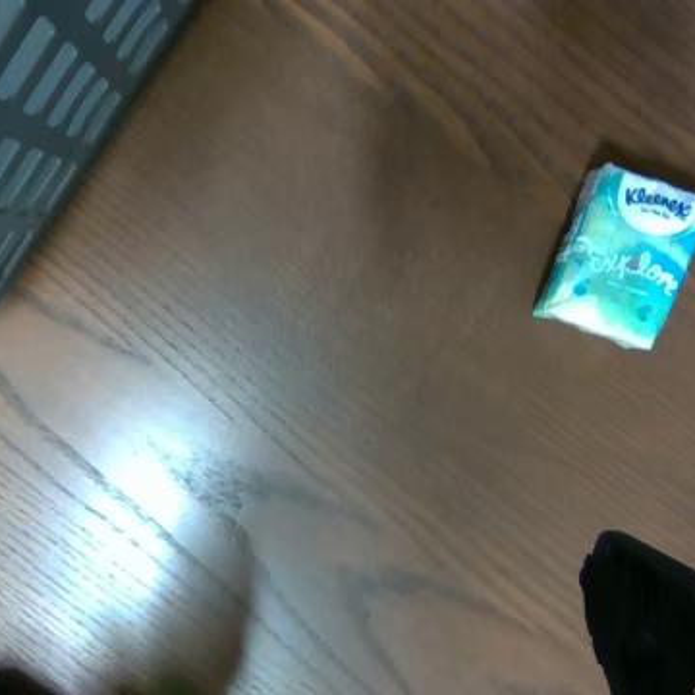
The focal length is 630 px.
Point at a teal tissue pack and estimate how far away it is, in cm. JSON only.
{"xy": [632, 240], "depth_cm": 28.1}
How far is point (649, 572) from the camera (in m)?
0.080
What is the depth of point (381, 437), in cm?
32.9
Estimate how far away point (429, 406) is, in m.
0.326
